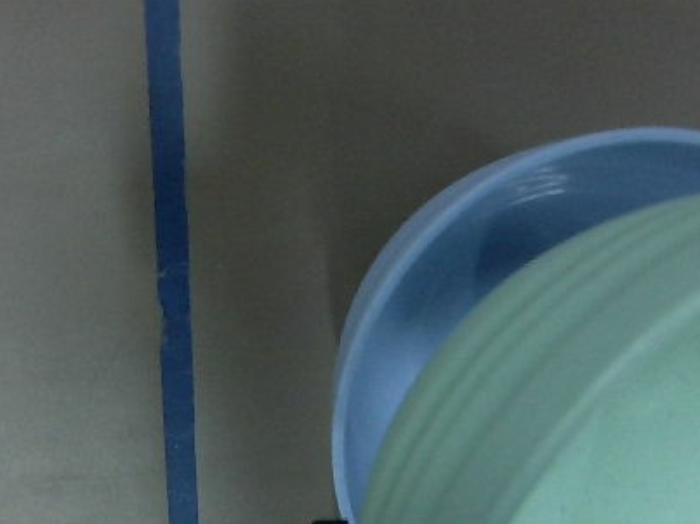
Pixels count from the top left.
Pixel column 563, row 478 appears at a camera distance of 169 mm.
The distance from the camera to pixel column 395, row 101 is 250 mm.
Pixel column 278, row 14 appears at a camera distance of 237 mm.
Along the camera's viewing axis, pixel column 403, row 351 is 250 mm out.
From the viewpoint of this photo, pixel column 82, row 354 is 248 mm away.
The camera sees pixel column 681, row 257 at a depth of 115 mm.
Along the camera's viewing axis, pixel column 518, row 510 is 106 mm out.
